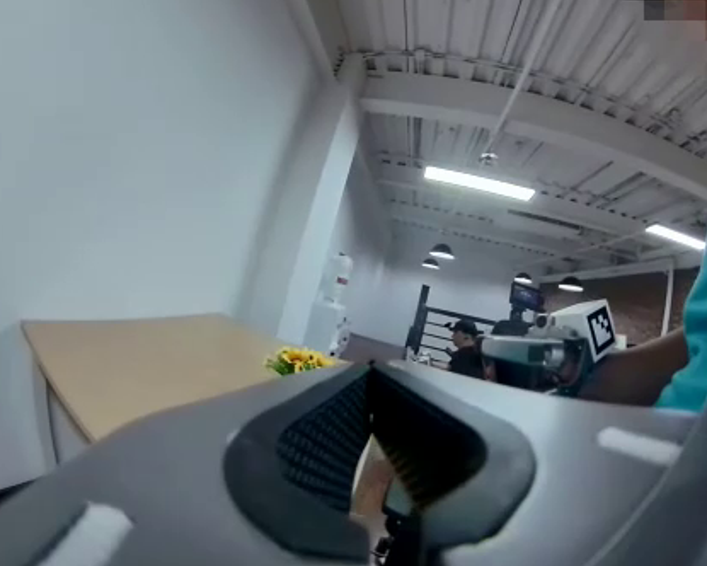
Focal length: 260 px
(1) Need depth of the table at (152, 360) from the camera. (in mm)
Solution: About 674 millimeters
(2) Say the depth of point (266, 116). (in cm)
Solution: About 122.7 centimeters
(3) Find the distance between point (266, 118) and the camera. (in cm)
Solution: About 123.2 centimeters
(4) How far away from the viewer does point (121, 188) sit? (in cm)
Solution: About 67.4 centimeters
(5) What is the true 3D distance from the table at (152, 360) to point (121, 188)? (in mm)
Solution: About 587 millimeters
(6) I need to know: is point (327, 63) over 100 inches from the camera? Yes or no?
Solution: No
